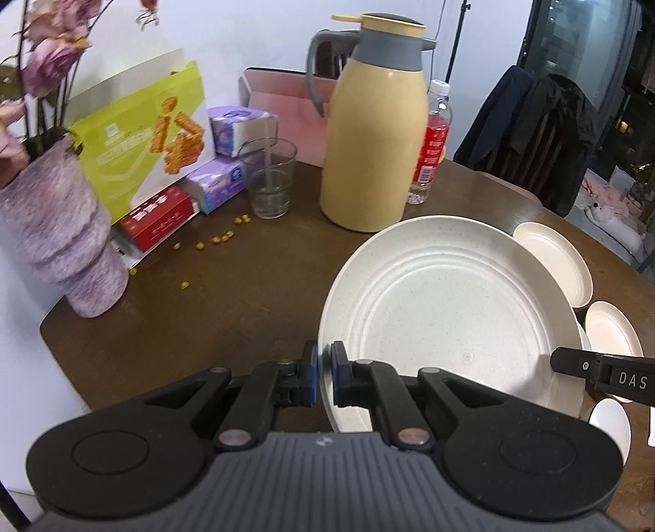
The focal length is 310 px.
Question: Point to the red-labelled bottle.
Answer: (x=434, y=139)

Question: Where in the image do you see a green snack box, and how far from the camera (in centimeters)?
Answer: (x=143, y=139), 33.7 cm

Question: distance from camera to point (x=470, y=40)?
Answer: 113.5 cm

